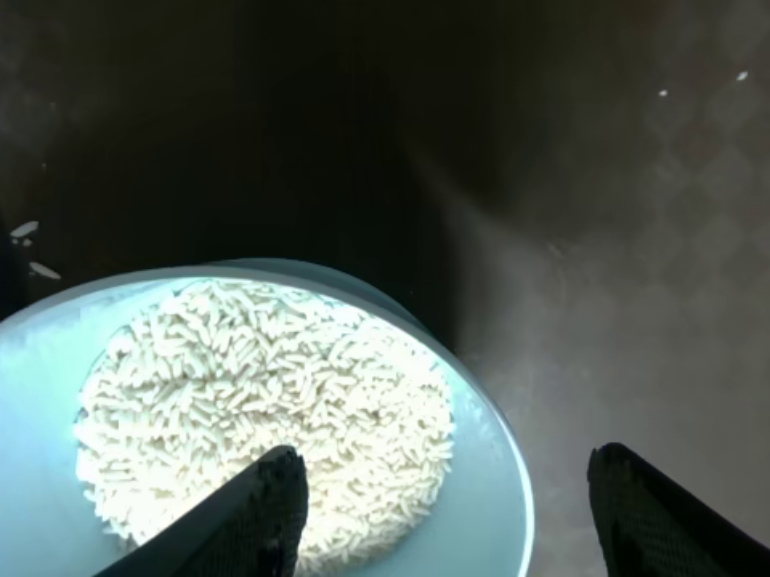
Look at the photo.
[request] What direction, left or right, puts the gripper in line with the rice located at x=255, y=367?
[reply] left
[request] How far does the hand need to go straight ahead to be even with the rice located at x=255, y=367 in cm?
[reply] 4.0
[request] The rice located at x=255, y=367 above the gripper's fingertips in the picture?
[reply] yes
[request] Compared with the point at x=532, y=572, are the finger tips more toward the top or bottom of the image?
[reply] top
